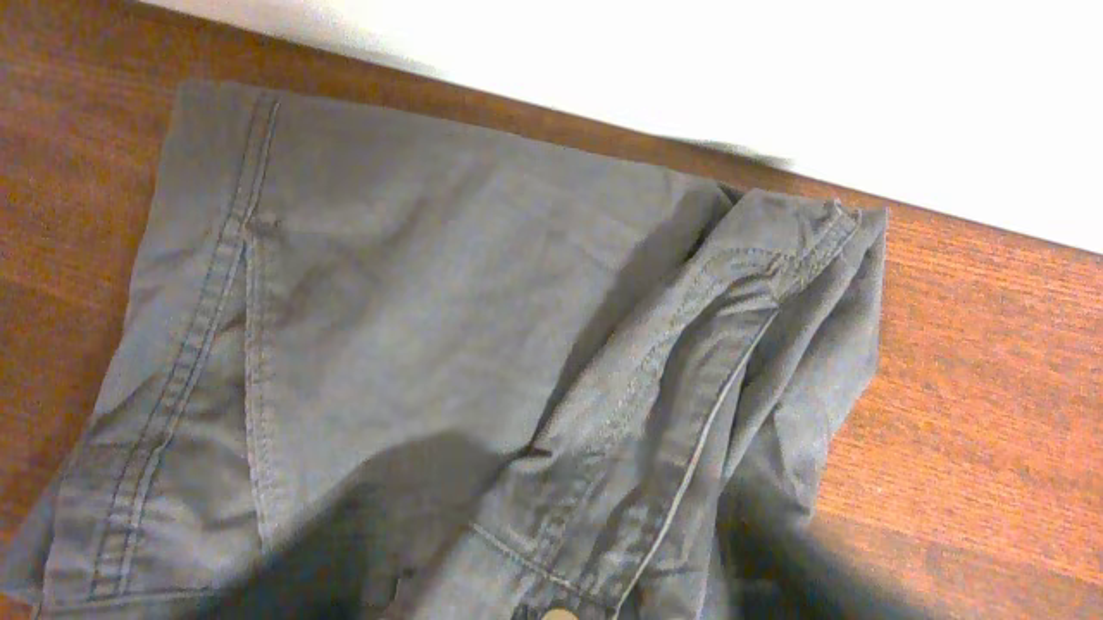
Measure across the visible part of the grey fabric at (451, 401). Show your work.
Physical span ≈ 27.6 cm
Edges: (118, 346), (822, 463)
Apparent span = √((822 - 118)² + (463 - 346)²) = 714 px
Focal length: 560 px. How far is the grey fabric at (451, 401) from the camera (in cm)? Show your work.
Depth = focal length × physical span / apparent span = 560 × 27.6 / 714 = 21.6 cm
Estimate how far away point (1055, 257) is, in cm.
26.3
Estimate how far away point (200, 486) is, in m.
0.203
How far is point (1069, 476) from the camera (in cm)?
24.8
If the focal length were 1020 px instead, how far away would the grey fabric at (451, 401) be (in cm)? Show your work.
Depth = focal length × physical span / apparent span = 1020 × 27.6 / 714 = 39.4 cm
